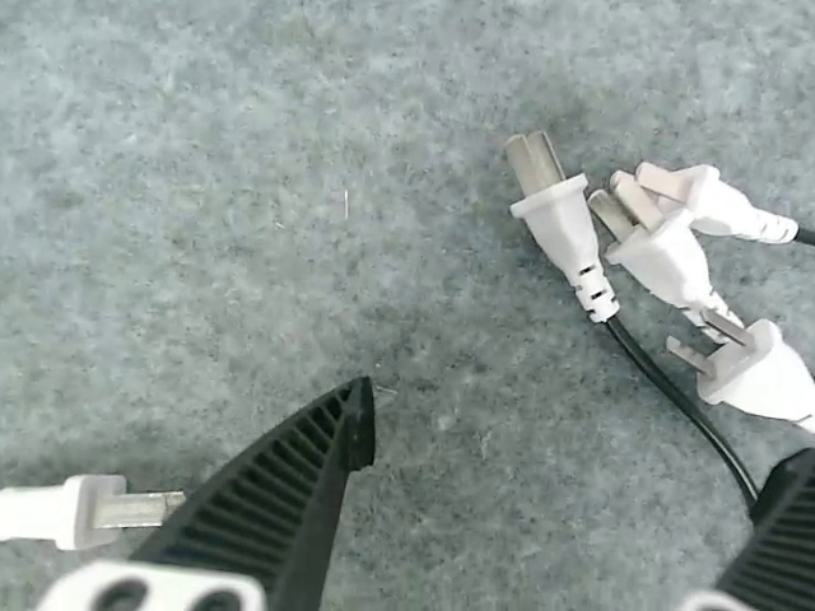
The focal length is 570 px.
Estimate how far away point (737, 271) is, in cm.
17.0
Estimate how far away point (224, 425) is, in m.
0.145
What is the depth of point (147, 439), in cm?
14.2
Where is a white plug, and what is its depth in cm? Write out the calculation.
Pixel: (757, 374)
Edges: (735, 406), (758, 321)
Apparent size = sqrt((758 - 735)^2 + (406 - 321)^2) = 88 px
Real size ≈ 2.3 cm
Distance from the camera = focal length * real size / apparent size = 570 * 2.3 / 88 = 14.9 cm
